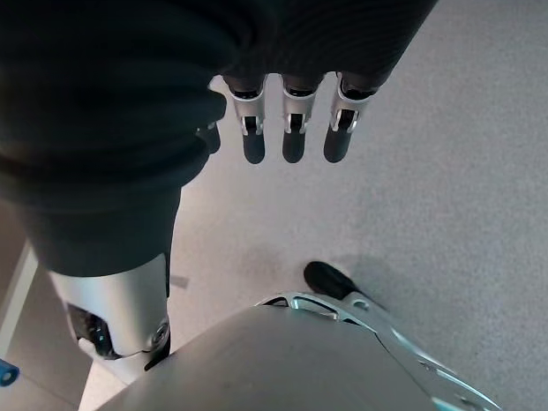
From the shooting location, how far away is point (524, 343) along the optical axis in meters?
0.48

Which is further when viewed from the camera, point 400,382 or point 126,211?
point 400,382

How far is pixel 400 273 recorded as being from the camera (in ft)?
1.84

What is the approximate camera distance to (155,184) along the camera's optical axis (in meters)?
0.07

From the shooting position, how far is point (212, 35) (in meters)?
0.07

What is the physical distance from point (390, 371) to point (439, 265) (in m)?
0.52

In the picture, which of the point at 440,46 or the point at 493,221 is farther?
the point at 440,46

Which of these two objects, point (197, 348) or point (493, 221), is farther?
point (493, 221)

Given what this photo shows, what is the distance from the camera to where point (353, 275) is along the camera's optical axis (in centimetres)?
58.2

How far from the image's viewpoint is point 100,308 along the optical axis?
0.09 meters

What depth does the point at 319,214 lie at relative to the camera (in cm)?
63.7

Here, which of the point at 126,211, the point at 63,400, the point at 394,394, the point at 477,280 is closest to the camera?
the point at 126,211

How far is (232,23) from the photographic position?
0.221 feet

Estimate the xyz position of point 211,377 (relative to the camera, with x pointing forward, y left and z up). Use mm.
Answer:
(91, 21, -59)

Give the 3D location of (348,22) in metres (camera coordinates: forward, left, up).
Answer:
(0.077, -0.020, 0.049)

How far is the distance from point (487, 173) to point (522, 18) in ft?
1.26

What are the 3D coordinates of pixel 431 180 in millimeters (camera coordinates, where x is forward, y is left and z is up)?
(595, -329, 51)

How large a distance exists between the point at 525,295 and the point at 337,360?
58.5 cm

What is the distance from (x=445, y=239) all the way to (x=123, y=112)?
0.63m

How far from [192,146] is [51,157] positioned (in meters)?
0.03

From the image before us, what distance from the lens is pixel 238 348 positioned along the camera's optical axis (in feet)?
0.35

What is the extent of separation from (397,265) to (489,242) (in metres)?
0.17

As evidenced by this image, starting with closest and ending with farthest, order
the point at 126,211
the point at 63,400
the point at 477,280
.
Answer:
1. the point at 126,211
2. the point at 477,280
3. the point at 63,400
